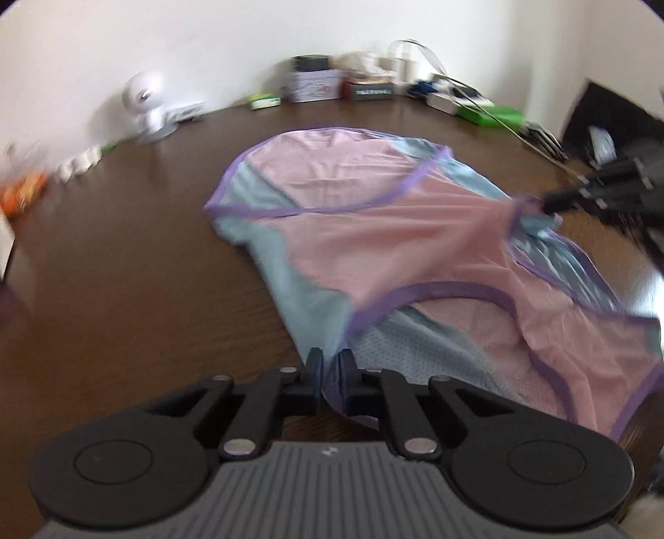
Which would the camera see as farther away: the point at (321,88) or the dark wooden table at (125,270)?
the point at (321,88)
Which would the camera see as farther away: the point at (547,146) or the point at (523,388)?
the point at (547,146)
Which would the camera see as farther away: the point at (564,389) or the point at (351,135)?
the point at (351,135)
